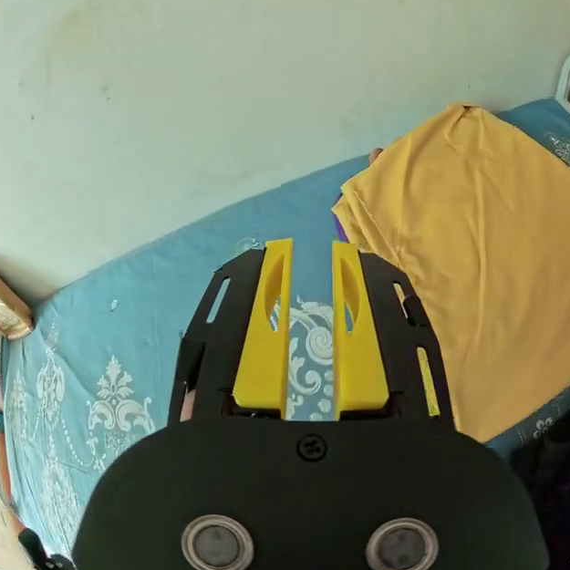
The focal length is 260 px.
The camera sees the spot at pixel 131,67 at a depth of 0.279 m.
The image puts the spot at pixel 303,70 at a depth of 0.339 m.
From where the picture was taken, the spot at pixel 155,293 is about 0.547 m away.
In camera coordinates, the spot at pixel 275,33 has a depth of 0.277 m.
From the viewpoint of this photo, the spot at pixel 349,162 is 0.514 m away.
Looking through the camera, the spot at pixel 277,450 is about 0.049 m away.
